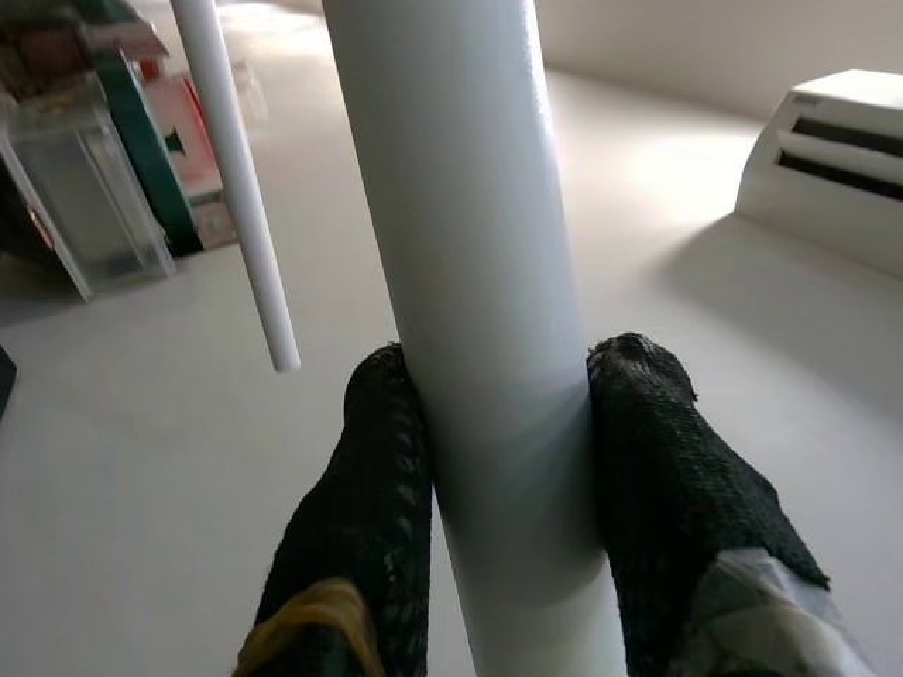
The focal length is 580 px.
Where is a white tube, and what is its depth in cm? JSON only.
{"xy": [443, 81], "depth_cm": 6.4}
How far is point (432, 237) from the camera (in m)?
0.070
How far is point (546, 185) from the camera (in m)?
0.071
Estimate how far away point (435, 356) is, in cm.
7.5
